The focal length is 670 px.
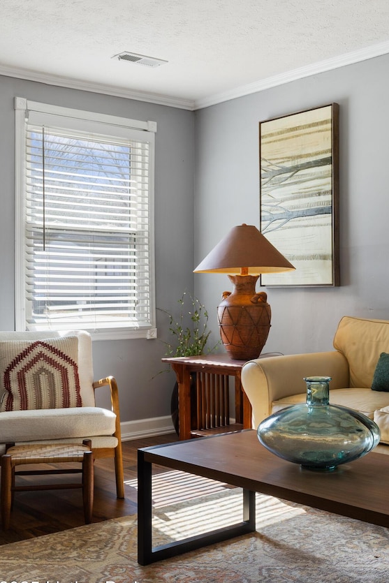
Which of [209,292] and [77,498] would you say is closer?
[77,498]

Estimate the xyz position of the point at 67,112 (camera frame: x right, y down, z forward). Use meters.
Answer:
(-0.90, -1.26, 4.76)

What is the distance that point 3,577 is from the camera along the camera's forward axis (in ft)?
8.22

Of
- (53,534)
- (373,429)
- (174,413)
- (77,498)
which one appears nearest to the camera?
(373,429)

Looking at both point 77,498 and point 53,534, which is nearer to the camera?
point 53,534

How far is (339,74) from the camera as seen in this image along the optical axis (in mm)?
4376

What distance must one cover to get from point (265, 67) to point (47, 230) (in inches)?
73.3

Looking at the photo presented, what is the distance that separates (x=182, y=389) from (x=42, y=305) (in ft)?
3.80

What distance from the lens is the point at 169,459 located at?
2454 mm

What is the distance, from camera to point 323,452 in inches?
84.9

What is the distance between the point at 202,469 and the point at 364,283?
2.26 metres

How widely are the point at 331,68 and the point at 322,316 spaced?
5.38 ft

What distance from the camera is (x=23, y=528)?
3.07m

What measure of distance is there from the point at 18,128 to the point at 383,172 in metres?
2.41

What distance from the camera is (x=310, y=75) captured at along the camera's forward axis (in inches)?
179

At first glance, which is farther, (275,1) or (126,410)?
(126,410)

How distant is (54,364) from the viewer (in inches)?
148

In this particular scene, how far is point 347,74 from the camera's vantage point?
14.2ft

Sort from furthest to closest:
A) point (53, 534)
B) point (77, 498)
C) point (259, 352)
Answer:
point (259, 352), point (77, 498), point (53, 534)

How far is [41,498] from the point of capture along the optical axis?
140 inches

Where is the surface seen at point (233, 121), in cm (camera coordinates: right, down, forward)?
(30, -130, 513)

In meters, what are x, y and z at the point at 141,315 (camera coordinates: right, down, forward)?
(-0.40, 0.19, 5.16)

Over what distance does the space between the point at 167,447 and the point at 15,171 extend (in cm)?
262
